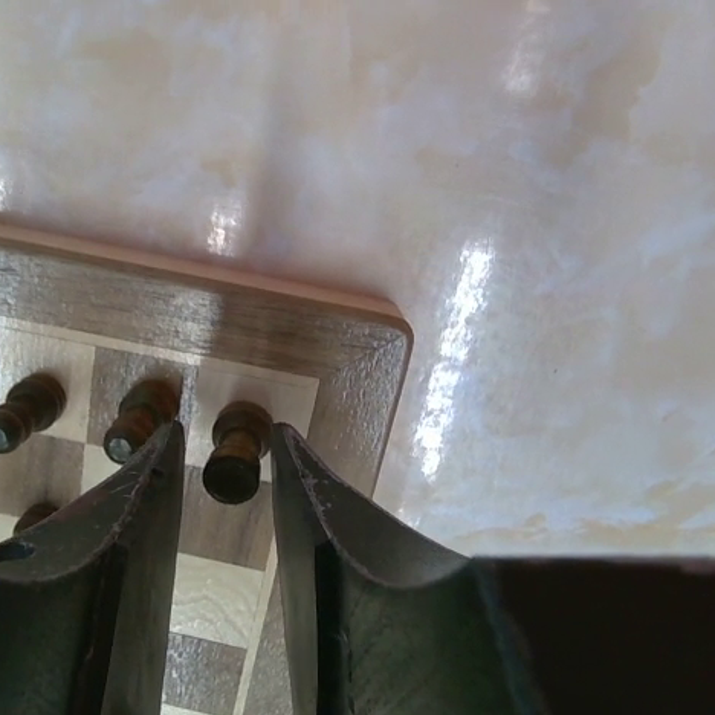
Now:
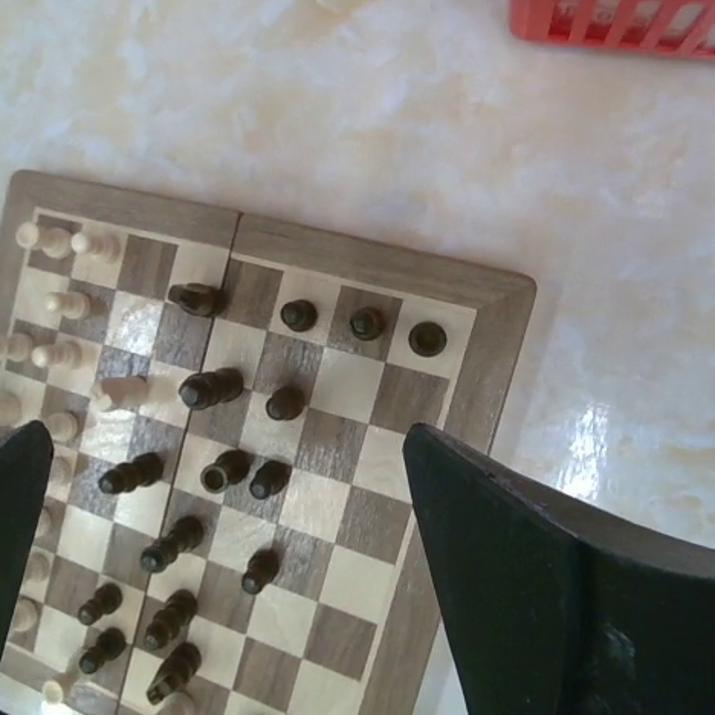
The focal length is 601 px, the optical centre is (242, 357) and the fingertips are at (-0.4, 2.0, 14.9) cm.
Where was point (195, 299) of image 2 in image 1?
out of view
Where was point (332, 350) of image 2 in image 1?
[97, 449]
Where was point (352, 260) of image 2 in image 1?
[105, 303]
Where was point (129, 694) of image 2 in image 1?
out of view
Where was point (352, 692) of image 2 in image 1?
out of view
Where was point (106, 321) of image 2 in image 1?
out of view
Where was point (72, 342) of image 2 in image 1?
out of view
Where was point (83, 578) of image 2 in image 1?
out of view
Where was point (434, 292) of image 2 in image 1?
[248, 353]
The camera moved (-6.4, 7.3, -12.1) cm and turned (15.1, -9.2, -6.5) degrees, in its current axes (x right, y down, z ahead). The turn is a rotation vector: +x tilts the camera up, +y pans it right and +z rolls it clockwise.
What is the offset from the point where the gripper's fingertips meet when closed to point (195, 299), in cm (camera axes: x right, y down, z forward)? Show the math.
Match in image 1: out of view, so can't triangulate
Estimated depth: about 27.4 cm
Right of the camera = (x - centre x) * depth / focal length = (195 - 242) * 27.4 / 601 = -2.1 cm
Down from the camera = (y - centre y) * depth / focal length = (299 - 357) * 27.4 / 601 = -2.6 cm
From the fingertips = (right, down, depth) - fingertips = (-2.1, -2.6, 27.4) - (-0.4, 2.0, 14.9) = (-1.7, -4.6, 12.5) cm
Between the fingers? no
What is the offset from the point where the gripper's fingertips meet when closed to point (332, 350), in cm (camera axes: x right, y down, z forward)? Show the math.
Match in image 1: (97, 449)
Lens distortion: small
Without the rotation = (97, 449) rotated by (-15.1, 9.2, 6.5) degrees = (170, 604)
Parallax in y = 604 - 350 = 254 px
Pixels from centre = 604 - 357 = 247 px
Depth = (focal length * move down - pixels from centre * move ahead) / parallax = (601 * 7.3 - 247 * (-12.1)) / 254 = (4387.3 - (-2988.7)) / 254 = 7376 / 254 = 29.0 cm
Right of the camera = (x - centre x) * depth / focal length = (332 - 242) * 29.0 / 601 = 4.3 cm
Down from the camera = (y - centre y) * depth / focal length = (350 - 357) * 29.0 / 601 = -0.3 cm
From the fingertips = (right, down, depth) - fingertips = (4.3, -0.3, 29.0) - (-0.4, 2.0, 14.9) = (4.7, -2.3, 14.1) cm
Between the fingers? no
